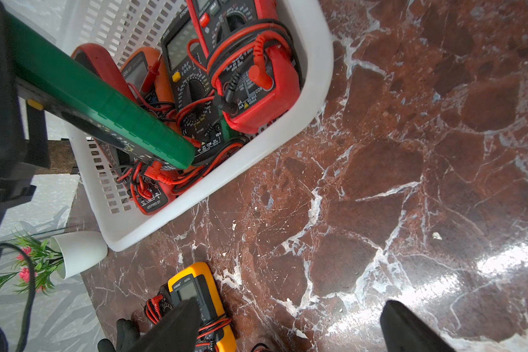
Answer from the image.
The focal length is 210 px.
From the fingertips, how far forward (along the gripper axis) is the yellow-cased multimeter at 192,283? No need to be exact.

about 16 cm

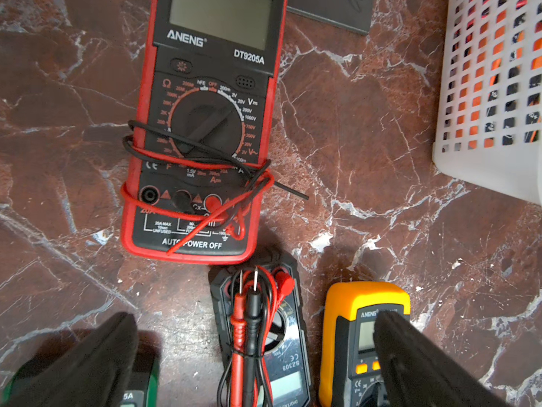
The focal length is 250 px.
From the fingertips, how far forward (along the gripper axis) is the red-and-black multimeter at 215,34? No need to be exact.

about 12 cm

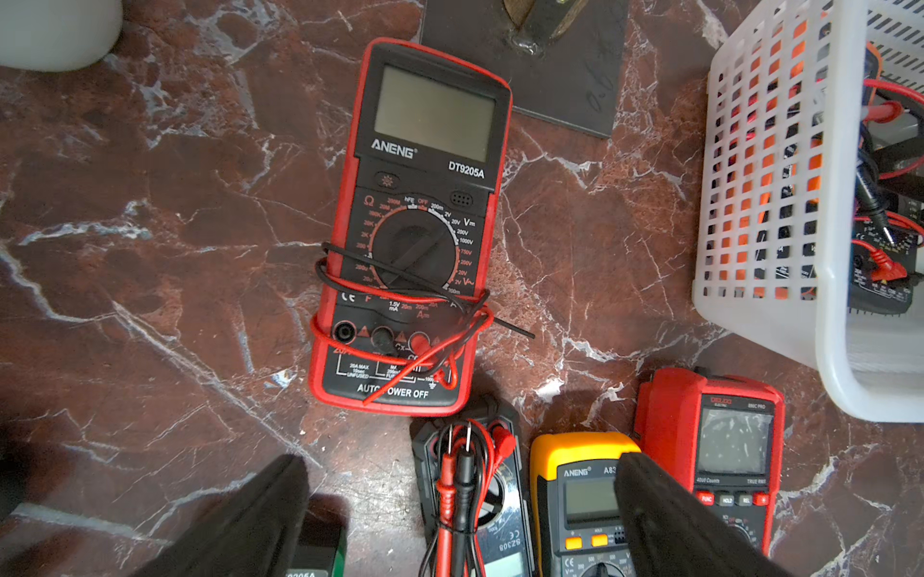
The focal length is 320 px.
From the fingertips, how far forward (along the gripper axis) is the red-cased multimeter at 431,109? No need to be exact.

about 13 cm

